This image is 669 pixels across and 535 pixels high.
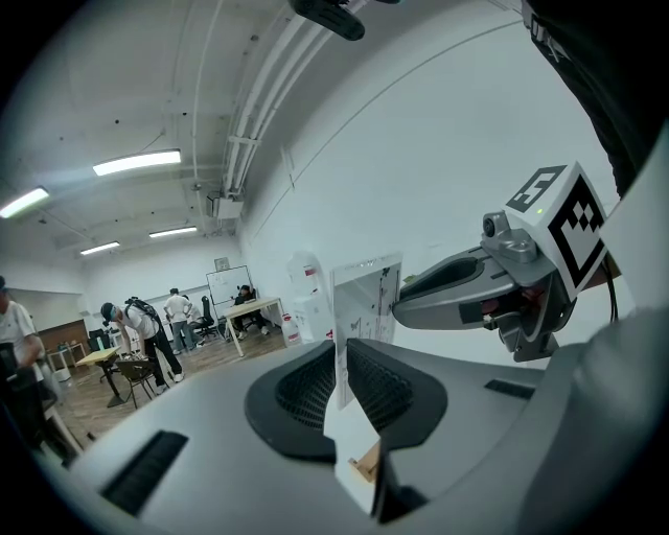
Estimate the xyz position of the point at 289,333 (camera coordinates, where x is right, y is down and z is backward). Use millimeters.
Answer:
(-653, 942, -2025)

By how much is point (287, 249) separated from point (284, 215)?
43.1 cm

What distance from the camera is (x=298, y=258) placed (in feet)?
4.981

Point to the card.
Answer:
[366, 298]

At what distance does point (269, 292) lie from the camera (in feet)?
9.691

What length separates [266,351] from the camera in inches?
83.14

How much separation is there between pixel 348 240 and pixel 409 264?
51.2 centimetres

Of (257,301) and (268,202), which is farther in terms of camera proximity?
(257,301)

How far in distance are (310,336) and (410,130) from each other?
69.01 inches

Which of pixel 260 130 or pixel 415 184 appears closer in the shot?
pixel 415 184

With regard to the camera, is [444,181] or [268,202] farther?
[268,202]

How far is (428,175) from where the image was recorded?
0.723m

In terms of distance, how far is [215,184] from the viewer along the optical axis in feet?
7.860

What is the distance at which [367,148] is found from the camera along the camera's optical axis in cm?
94.0

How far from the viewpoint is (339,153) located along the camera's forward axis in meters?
1.117

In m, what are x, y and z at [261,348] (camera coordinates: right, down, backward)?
(-1.200, 1.338, -2.235)

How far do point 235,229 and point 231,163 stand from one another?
319.6 centimetres

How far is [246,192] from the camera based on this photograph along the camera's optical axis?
9.912 ft
